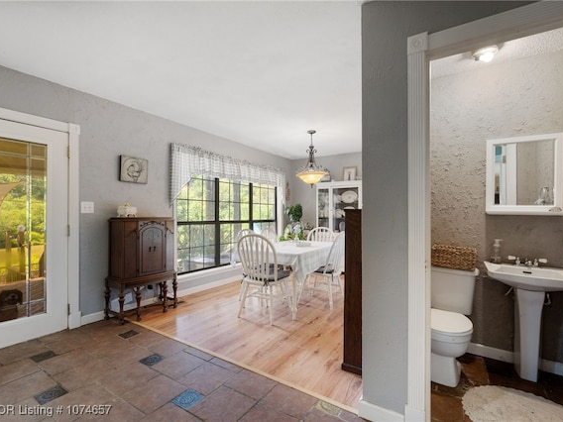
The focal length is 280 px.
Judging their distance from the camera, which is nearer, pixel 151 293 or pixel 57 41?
pixel 57 41

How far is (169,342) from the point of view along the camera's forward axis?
8.23 ft

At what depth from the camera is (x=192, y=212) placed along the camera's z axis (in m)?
4.26

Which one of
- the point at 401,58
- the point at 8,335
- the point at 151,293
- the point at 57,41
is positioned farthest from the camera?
the point at 151,293

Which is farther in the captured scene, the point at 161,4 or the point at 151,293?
the point at 151,293

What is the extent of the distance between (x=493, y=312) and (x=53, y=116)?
4.33 m

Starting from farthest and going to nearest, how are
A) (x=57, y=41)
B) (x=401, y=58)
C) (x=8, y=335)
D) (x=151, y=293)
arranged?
(x=151, y=293), (x=8, y=335), (x=57, y=41), (x=401, y=58)

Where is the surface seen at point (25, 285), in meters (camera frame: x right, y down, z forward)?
(-2.34, 0.68, 2.50)

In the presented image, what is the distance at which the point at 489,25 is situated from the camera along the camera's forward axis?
1349 millimetres

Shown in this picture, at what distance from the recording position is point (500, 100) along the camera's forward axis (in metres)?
2.34

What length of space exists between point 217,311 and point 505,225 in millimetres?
2948

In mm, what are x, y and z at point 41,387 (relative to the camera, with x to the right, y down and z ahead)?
(-1600, 1177, 1828)

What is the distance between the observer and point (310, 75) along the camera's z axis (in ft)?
8.35

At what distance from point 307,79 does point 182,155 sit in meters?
2.06

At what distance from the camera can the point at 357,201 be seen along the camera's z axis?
534cm

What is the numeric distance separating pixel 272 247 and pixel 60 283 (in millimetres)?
2098

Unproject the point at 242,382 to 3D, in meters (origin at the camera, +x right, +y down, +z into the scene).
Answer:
(-0.27, 1.18, 1.92)

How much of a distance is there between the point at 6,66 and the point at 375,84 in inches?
119

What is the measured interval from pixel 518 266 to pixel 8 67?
450 cm

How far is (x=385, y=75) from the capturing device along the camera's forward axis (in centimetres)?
156

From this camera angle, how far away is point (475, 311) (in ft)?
8.01

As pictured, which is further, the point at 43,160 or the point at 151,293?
the point at 151,293

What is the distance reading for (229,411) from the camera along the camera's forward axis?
5.41 feet
